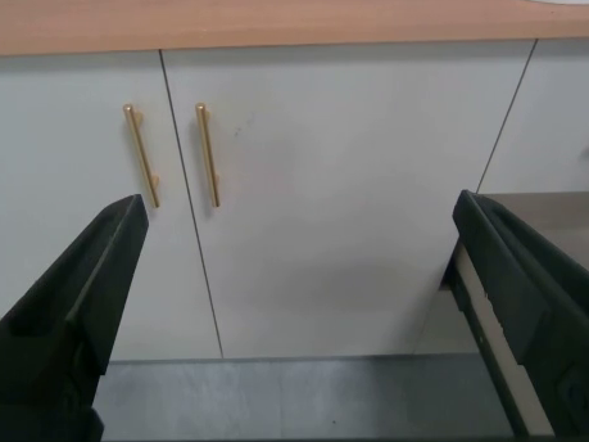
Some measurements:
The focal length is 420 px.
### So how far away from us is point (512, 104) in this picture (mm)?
511

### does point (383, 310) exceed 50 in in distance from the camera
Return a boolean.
False

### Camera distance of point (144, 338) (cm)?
80.7

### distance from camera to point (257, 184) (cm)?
56.2

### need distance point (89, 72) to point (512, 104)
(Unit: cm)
49.1

